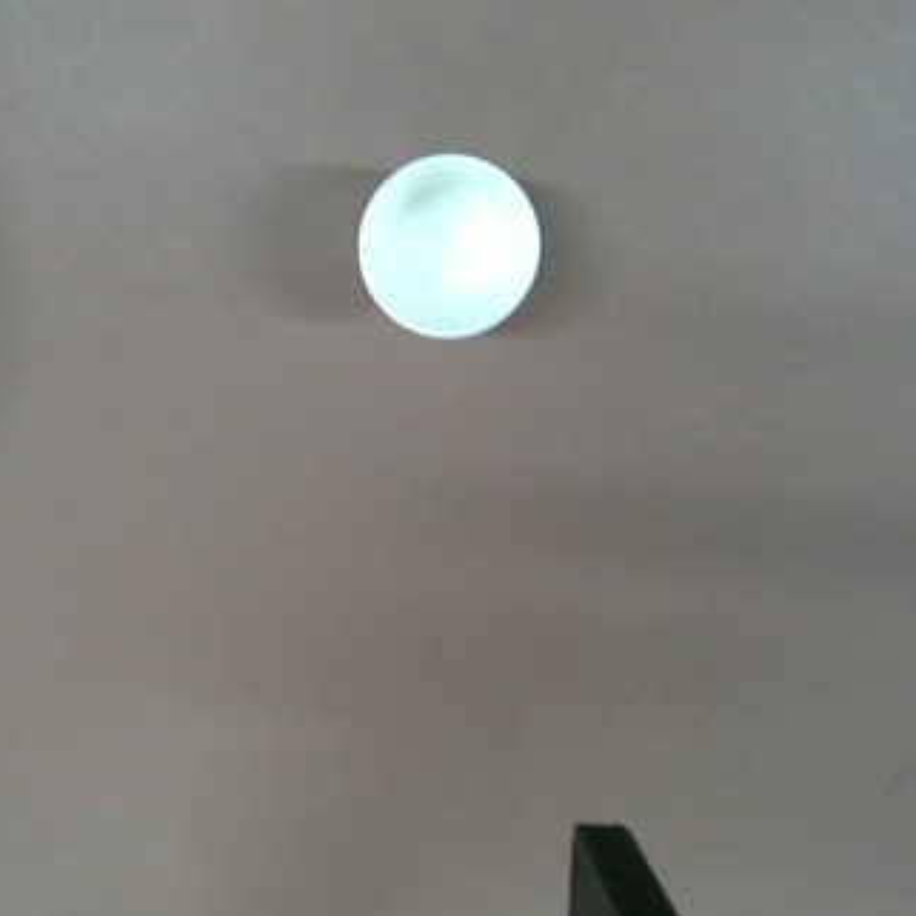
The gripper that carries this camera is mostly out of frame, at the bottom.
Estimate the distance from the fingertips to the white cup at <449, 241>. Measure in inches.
Around 15.4 in.

